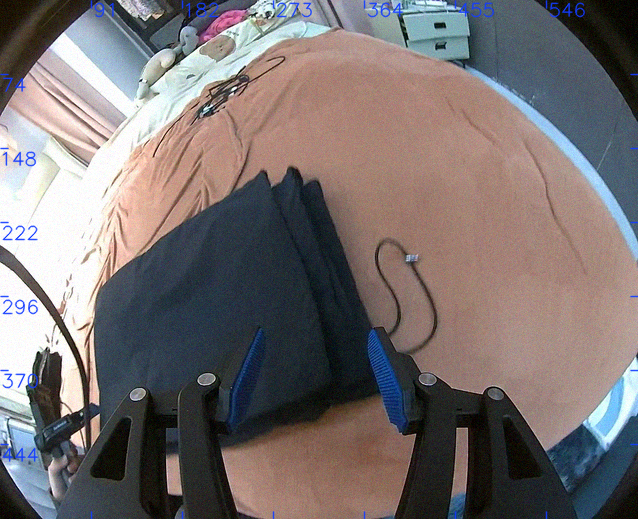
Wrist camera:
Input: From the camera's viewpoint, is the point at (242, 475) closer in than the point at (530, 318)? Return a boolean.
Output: false
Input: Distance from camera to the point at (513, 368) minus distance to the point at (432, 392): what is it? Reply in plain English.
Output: The point at (513, 368) is farther by 4.1 inches.
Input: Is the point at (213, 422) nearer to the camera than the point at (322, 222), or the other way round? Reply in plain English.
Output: The point at (213, 422), it seems.
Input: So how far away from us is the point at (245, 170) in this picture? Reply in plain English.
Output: Around 14.0 inches.
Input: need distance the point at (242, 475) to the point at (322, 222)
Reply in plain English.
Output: approx 12.2 inches
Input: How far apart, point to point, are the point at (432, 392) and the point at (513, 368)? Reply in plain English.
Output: It's about 7.4 inches.
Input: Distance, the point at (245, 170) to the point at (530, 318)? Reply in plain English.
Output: Around 16.5 inches, point to point.
